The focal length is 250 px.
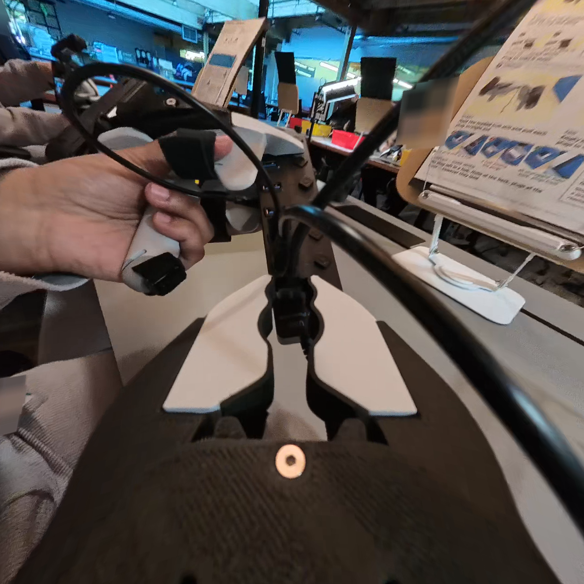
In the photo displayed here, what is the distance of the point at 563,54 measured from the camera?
33.0cm

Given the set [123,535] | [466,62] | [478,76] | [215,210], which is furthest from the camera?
[478,76]

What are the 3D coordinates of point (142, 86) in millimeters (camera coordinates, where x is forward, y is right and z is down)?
(202, -123, -170)

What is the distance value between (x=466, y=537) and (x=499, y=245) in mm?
3978

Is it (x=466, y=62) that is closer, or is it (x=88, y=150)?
(x=466, y=62)

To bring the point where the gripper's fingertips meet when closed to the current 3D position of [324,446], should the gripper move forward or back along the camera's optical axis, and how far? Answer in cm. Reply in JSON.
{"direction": "back", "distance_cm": 9.3}

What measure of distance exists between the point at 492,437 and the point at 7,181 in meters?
0.416

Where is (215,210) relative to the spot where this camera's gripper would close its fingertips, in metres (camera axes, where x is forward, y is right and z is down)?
(0.060, -0.064, -0.062)

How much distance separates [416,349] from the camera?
31.5 centimetres

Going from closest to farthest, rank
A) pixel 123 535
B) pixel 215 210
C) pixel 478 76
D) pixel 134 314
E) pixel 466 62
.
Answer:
pixel 123 535 → pixel 466 62 → pixel 215 210 → pixel 134 314 → pixel 478 76

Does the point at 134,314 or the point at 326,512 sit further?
the point at 134,314

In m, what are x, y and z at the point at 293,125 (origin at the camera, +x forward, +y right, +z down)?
(2.630, 0.018, -1.784)

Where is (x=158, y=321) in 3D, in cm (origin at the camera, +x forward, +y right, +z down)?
(27.4, -14.9, 3.3)

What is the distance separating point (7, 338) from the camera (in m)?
0.896

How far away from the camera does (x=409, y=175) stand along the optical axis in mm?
437

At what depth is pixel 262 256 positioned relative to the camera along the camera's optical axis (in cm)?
42.5

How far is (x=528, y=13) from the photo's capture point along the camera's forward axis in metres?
0.363

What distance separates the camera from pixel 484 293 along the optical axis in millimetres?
462

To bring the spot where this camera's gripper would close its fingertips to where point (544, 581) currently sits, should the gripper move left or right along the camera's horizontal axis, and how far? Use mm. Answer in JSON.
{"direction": "right", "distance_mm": 41}

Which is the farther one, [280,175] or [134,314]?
[134,314]

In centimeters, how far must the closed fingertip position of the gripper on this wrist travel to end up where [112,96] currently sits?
21.3

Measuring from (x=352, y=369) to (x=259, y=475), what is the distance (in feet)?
0.129

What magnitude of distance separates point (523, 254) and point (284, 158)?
3852 mm

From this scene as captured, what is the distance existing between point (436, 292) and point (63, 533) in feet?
1.645

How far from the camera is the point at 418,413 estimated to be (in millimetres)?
64

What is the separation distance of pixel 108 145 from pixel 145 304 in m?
0.176

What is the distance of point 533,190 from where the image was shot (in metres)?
0.331
